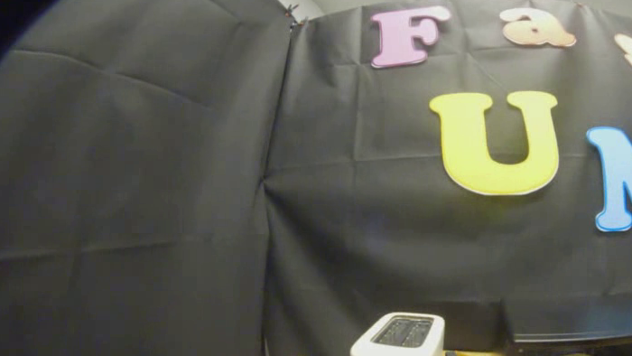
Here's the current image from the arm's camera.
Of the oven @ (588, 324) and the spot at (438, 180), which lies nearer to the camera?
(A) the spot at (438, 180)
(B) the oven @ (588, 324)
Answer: (B)
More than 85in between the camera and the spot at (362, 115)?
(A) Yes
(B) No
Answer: (B)
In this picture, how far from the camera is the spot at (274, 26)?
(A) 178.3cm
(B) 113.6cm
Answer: (B)
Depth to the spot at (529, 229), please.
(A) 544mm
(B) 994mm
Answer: (A)
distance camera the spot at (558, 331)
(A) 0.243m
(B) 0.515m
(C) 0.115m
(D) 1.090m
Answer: (A)
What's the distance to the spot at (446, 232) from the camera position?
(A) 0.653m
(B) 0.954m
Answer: (A)
